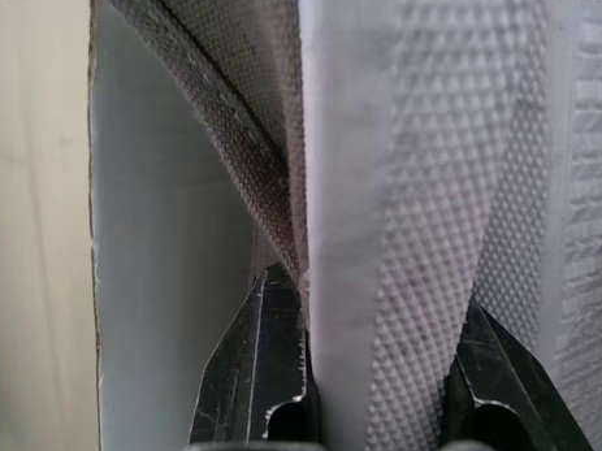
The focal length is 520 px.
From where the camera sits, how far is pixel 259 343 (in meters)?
0.066

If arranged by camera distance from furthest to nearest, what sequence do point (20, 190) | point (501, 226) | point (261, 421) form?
point (20, 190) → point (501, 226) → point (261, 421)

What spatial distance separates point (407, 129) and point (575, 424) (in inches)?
1.57

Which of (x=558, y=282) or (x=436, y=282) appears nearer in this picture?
(x=436, y=282)

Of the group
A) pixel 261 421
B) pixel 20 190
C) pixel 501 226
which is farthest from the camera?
pixel 20 190

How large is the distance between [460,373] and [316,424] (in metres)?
0.019

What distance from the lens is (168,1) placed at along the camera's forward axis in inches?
2.98

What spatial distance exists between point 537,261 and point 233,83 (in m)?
0.055

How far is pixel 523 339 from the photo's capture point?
0.086 metres

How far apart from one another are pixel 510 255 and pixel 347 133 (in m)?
0.039

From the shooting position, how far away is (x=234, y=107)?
0.255ft

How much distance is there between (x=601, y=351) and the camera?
10.8cm

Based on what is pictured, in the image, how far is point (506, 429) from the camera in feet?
0.194

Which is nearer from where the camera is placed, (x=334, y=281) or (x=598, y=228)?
(x=334, y=281)

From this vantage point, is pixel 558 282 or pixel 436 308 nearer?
pixel 436 308

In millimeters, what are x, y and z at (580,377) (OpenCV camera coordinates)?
(60, 32, 106)

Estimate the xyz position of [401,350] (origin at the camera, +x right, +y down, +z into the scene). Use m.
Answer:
(0.012, 0.015, 0.061)

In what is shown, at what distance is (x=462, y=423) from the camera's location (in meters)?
0.061

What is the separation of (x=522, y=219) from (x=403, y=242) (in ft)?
0.098

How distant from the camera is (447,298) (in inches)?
2.41

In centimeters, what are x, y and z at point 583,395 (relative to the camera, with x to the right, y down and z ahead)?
(6.3, 3.8, 11.0)

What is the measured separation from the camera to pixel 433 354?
0.063 meters
